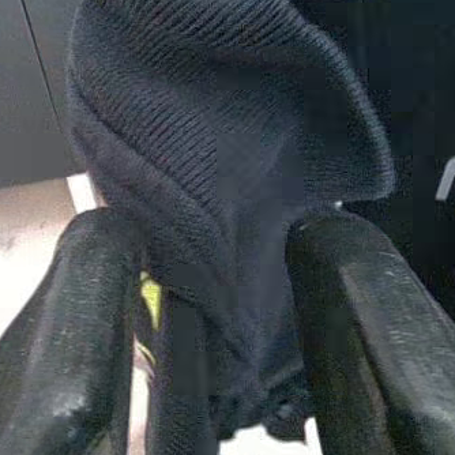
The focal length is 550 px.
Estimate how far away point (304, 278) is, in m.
0.081
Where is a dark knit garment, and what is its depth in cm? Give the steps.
Location: (222, 117)
Endpoints: (129, 211), (364, 95)
Span in the image = √((364 − 129)² + (211 − 95)²) = 262 px
Actual span ≈ 4.3 cm
Depth = focal length × actual span / span in the image = 550 × 4.3 / 262 = 9.0 cm
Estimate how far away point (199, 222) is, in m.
0.088
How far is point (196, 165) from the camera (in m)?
0.088
